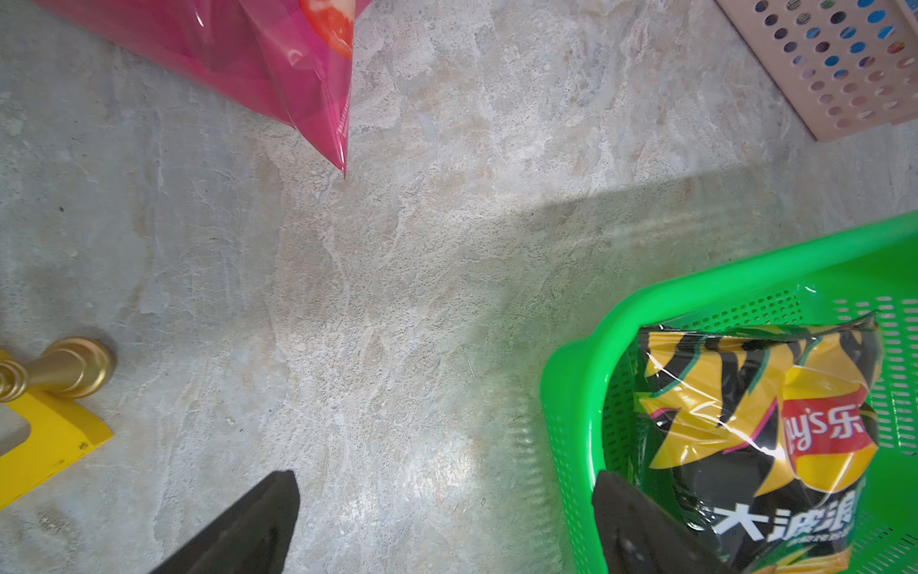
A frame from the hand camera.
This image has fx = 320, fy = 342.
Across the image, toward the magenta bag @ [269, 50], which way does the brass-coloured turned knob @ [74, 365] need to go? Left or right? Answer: right
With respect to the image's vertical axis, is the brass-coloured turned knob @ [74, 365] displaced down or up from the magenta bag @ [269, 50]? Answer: down
